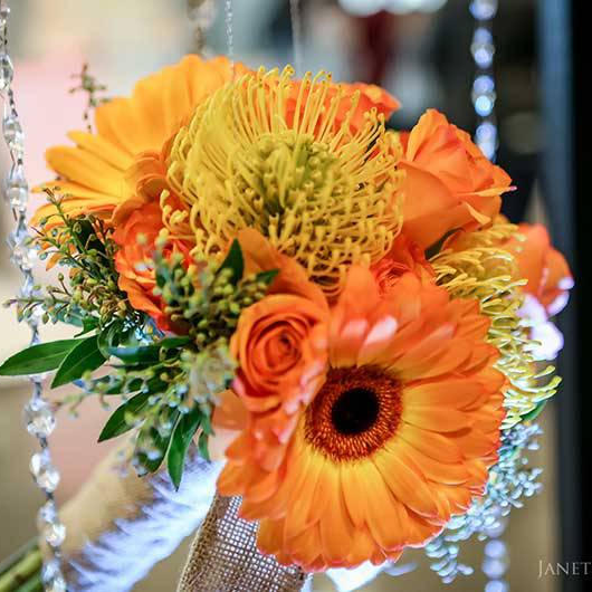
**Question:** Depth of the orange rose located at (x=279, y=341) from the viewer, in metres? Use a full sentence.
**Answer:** The depth at the orange rose located at (x=279, y=341) is 0.41 m.

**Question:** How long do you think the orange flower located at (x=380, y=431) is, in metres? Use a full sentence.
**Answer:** The physical length of the orange flower located at (x=380, y=431) comes to roughly 0.11 m.

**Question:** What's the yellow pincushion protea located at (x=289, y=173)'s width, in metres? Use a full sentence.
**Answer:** The yellow pincushion protea located at (x=289, y=173) has a width of 0.08 m.

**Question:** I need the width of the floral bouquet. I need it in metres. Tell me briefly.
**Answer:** Edge to edge, the floral bouquet spans 0.19 m.

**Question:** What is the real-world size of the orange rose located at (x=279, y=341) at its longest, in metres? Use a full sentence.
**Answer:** Judging from the image, the orange rose located at (x=279, y=341) is about 0.07 m long.

